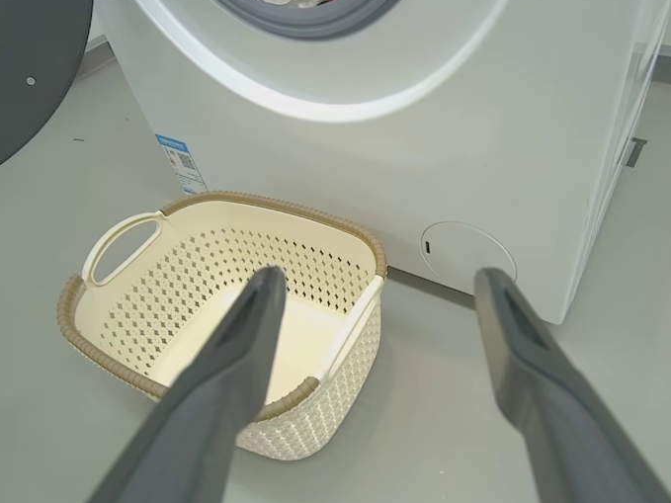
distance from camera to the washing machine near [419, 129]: 430 mm
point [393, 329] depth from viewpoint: 576 mm
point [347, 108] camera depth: 455 mm
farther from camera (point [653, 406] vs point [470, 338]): point [470, 338]
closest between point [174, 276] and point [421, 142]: point [421, 142]
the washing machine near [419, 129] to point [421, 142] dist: 12 mm
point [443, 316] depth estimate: 574 mm
